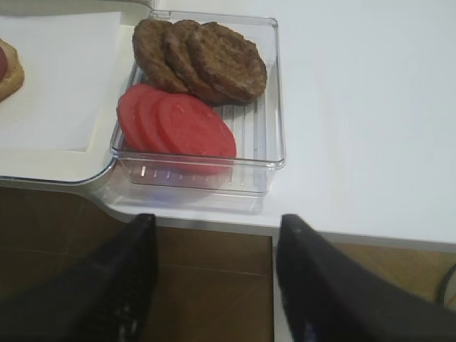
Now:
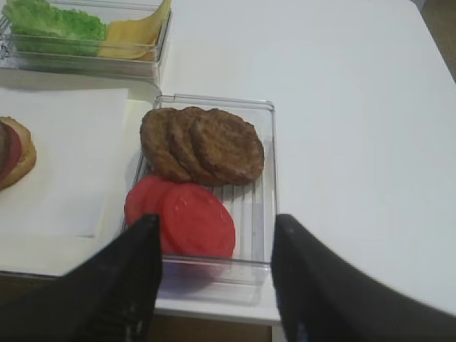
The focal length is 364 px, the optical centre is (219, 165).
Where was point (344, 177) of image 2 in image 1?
[351, 97]
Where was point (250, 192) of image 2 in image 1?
[251, 110]
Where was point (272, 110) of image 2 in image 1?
[276, 25]
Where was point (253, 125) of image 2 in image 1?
[254, 44]
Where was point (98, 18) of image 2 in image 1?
out of view
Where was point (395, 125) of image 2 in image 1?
[404, 50]
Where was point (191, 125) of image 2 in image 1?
[188, 36]
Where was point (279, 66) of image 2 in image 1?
out of view
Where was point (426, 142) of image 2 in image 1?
[437, 66]
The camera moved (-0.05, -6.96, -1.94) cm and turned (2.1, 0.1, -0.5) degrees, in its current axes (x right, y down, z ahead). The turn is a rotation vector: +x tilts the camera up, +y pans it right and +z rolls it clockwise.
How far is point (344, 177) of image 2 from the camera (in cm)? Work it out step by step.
Same point in image 1: (351, 97)
Lens distortion: small
With the camera's turn undone = (351, 97) rotated by (-2.1, -0.1, 0.5) degrees = (350, 112)
Parallax in y = 112 - 177 = -65 px
Pixels from centre = 112 - 165 = -53 px
Depth = (focal length * move down - pixels from centre * move ahead) / parallax = (364 * (-6.96) - (-53) * (-1.94)) / (-65) = (-2533.44 - 102.82) / (-65) = -2636.26 / (-65) = 40.6 cm
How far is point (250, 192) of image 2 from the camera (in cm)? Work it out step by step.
Same point in image 1: (251, 110)
Lens distortion: small
With the camera's turn undone = (251, 110) rotated by (-2.1, -0.1, 0.5) degrees = (251, 124)
Parallax in y = 124 - 192 = -68 px
Pixels from centre = 124 - 165 = -41 px
Depth = (focal length * move down - pixels from centre * move ahead) / parallax = (364 * (-6.96) - (-41) * (-1.94)) / (-68) = (-2533.44 - 79.54) / (-68) = -2612.98 / (-68) = 38.4 cm
